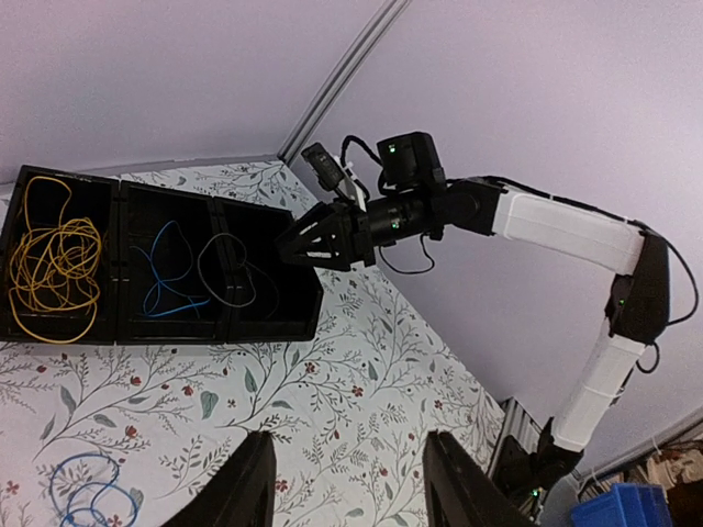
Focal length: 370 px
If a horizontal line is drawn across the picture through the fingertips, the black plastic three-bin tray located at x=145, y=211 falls above it.
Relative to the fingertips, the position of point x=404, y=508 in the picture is lower.
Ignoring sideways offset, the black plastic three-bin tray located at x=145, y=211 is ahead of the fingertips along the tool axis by 0.322 m.
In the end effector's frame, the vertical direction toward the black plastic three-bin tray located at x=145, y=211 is down.
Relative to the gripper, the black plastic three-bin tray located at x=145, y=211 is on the left.
